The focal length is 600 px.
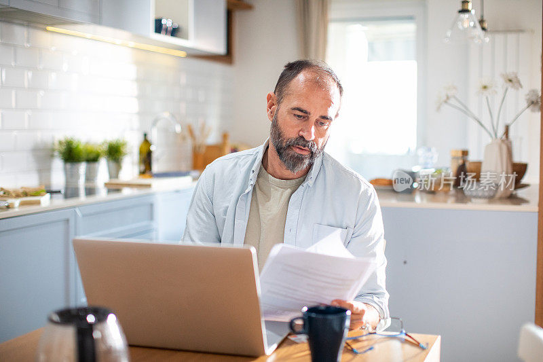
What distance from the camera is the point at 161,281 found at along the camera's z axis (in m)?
1.10

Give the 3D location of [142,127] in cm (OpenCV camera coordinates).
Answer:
(-95, -39, 443)

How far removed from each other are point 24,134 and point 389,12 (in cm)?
341

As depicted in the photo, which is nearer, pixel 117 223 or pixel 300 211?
pixel 300 211

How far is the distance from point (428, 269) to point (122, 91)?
7.93ft

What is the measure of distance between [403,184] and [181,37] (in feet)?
6.35

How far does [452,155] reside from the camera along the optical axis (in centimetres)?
345

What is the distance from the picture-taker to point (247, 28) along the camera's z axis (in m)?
5.86

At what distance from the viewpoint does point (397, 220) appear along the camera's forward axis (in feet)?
9.87

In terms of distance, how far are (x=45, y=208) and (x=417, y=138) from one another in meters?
3.61

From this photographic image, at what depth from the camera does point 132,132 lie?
4.31 metres

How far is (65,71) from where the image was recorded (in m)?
3.61

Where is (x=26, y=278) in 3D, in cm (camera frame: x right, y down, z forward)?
(-108, 43, 265)

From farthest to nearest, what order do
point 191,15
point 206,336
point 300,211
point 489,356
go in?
point 191,15
point 489,356
point 300,211
point 206,336

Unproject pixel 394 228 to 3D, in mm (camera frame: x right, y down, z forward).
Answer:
(615, 239, 3023)

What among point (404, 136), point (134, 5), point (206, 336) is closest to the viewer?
point (206, 336)

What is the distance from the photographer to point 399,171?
330 centimetres

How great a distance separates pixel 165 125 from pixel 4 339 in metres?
2.48

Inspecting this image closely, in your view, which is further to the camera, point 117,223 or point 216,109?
point 216,109

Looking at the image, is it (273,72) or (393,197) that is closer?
(393,197)

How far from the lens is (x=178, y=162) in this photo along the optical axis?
4992 millimetres

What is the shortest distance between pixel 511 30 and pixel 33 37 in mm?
3723

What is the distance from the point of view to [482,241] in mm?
2924
